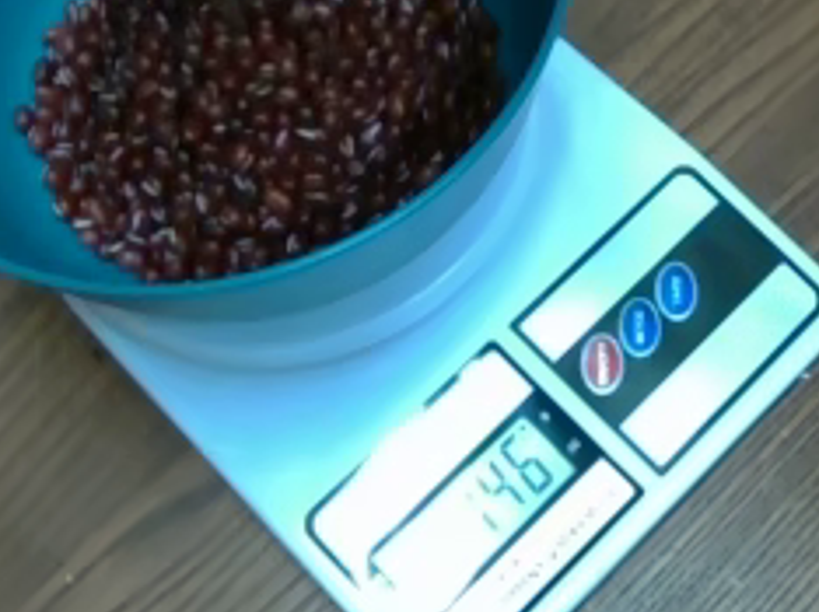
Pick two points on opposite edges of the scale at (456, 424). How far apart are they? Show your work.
True size ≈ 15.2 cm
Edge pixels: (260, 519), (661, 119)
Size in pixels = √((661 - 260)² + (519 - 119)²) = 566 px
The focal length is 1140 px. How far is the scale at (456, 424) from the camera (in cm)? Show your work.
Distance = focal length · true size / size in pixels = 1140 · 15.2 / 566 = 30.6 cm
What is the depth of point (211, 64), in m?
0.293
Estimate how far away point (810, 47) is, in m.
0.352
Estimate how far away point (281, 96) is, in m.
0.288
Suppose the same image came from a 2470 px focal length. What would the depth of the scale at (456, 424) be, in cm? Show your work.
Distance = focal length · true size / size in pixels = 2470 · 15.2 / 566 = 66.3 cm
